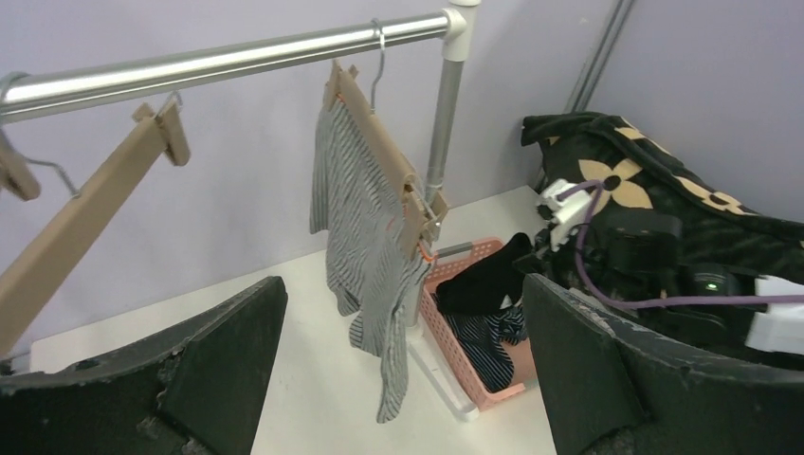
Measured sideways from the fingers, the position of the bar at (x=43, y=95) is 184 mm left.
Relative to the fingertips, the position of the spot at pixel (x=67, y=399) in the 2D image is lower.
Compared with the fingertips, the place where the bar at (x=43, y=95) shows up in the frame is higher.
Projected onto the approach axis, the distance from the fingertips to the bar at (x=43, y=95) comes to 106 mm.
